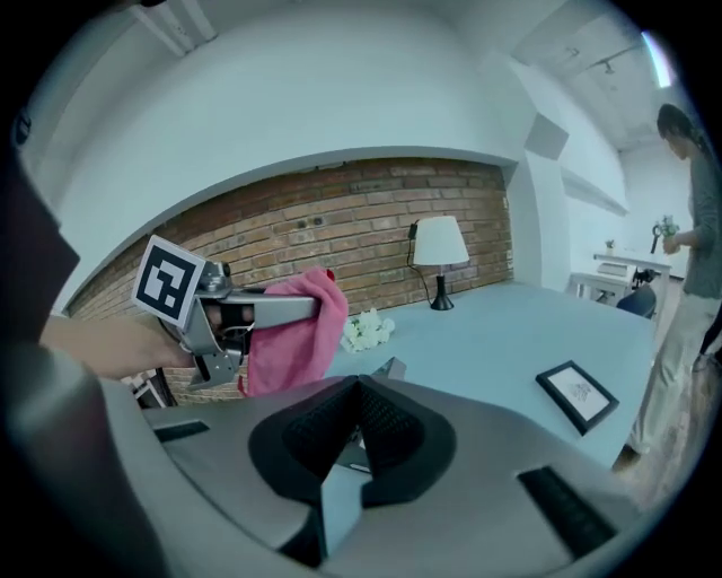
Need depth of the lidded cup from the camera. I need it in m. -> I can't see the lidded cup here.
At which pixel can you see the cloth, and how far away, in m? -> 291,334, 0.17m
How far into the scene is the spot at pixel 425,260, counting from the camera? I need it in m. -> roughly 0.57m
Along the viewing direction, how far away is the spot at pixel 384,171? I need it in m. -> roughly 0.66m
